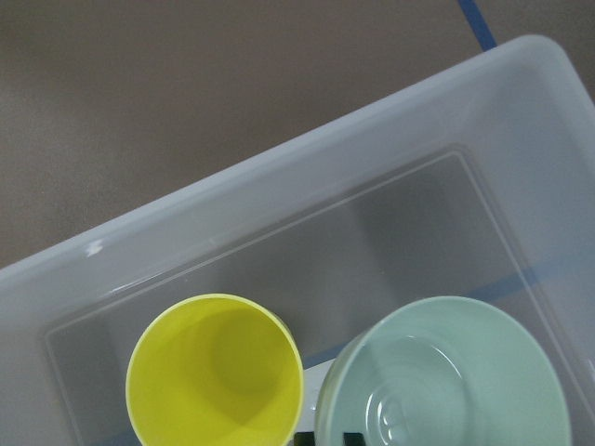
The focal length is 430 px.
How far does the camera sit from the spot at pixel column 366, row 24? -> Approx. 11.4 in.
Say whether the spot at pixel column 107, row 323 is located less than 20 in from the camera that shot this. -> Yes.
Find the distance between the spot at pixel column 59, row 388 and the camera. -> Approx. 10.6 in.
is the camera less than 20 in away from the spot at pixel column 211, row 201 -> Yes.
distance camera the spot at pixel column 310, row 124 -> Approx. 11.1 in.
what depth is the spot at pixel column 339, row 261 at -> Approx. 10.5 in.
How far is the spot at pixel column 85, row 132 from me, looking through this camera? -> Approx. 11.6 in.
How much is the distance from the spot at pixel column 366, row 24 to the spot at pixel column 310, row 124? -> Approx. 3.1 in.
